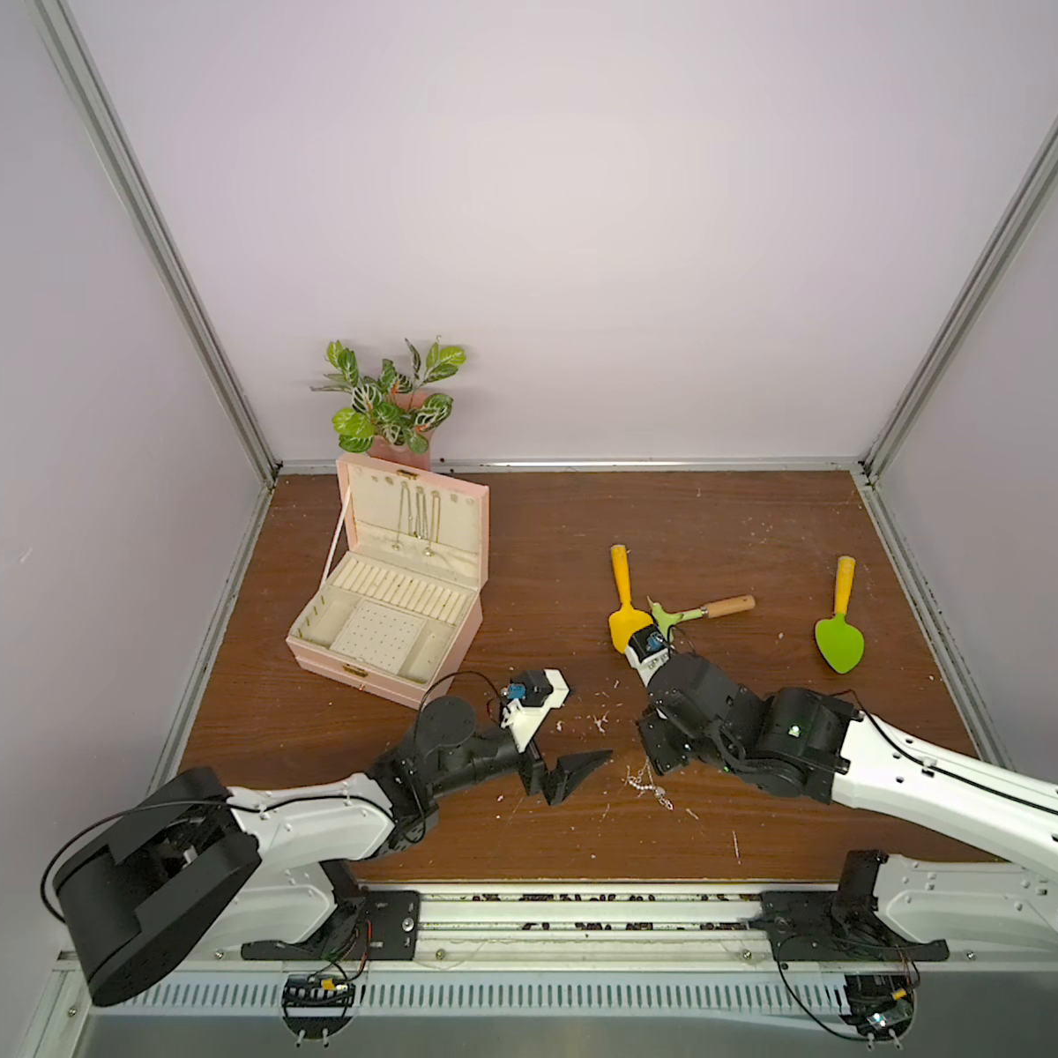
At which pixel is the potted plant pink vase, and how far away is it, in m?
(391, 417), 0.906 m
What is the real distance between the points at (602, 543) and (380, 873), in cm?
59.4
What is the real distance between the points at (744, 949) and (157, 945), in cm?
62.1
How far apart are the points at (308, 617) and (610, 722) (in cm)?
46.8
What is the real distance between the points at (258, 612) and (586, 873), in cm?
64.7
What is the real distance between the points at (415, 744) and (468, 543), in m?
0.367
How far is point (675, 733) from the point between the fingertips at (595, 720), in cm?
12.8
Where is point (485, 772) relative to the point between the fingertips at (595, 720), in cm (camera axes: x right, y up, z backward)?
-12.6, -3.4, 7.1
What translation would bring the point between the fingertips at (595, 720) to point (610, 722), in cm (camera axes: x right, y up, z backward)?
3.6, -5.0, -15.2
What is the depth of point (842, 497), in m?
1.196
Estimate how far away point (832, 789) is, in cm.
50.9
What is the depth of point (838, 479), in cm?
123.7
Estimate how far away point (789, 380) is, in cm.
111.4
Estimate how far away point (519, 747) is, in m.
0.702
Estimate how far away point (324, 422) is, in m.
0.871
